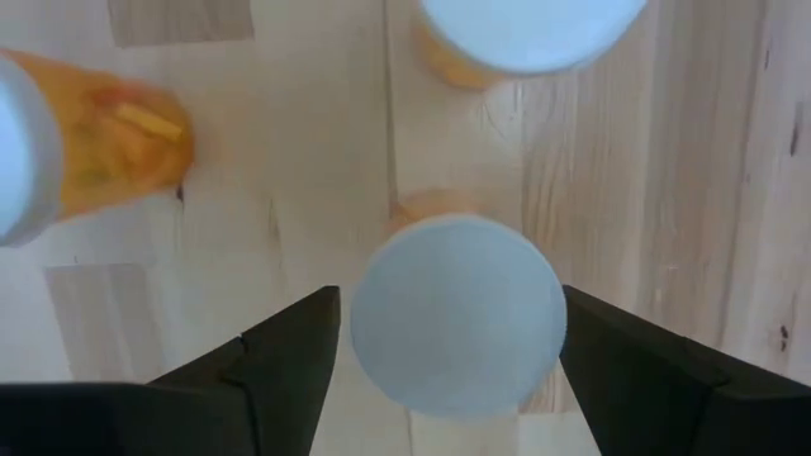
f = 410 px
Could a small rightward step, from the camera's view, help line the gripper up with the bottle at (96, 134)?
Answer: No
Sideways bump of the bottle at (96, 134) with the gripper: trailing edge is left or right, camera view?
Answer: Right
